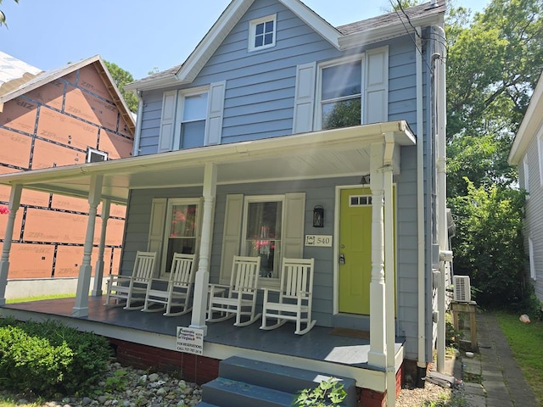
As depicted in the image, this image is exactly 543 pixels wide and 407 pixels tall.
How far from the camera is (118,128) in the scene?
460 inches

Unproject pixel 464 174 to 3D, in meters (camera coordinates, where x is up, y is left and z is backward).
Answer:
(1.21, -7.97, -14.08)

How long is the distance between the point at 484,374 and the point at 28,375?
537 centimetres

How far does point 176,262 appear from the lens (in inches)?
236

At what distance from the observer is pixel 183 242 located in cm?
638

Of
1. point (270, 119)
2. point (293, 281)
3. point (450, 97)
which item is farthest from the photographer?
point (450, 97)

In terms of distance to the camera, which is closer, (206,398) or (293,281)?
(206,398)

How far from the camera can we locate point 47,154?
9.46 m

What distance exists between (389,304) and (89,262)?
14.0 feet

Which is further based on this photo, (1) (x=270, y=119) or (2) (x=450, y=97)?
(2) (x=450, y=97)

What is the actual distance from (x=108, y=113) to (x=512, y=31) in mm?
18653

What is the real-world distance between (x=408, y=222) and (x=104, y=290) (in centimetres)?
879

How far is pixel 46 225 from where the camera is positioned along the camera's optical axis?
934cm

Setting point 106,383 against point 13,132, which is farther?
point 13,132

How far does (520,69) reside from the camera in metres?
16.2

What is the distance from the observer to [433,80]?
14.9ft

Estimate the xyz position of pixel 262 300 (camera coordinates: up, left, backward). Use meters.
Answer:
(-1.49, 0.14, -5.24)

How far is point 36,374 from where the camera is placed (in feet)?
11.2

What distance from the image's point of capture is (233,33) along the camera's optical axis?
6.33 meters

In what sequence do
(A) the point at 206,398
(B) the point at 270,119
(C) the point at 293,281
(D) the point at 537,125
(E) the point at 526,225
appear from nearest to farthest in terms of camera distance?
1. (A) the point at 206,398
2. (C) the point at 293,281
3. (B) the point at 270,119
4. (D) the point at 537,125
5. (E) the point at 526,225

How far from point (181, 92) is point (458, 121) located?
14.2 metres

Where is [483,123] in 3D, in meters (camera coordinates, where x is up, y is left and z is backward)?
(4.16, -10.99, -17.69)

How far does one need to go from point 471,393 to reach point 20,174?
721 cm
